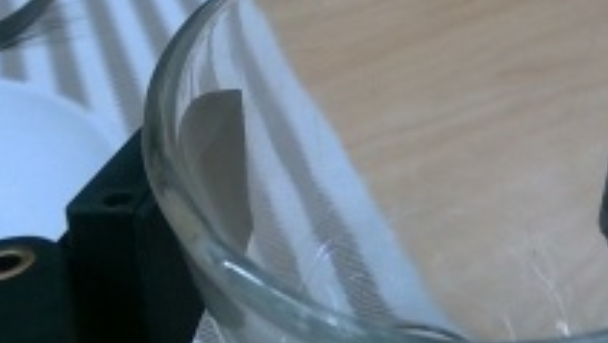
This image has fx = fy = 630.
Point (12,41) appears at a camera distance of 32 cm.
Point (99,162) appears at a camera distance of 24 cm.
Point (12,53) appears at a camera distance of 32 cm.
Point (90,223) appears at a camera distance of 7 cm.
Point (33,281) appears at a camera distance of 7 cm.
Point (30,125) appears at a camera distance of 26 cm.
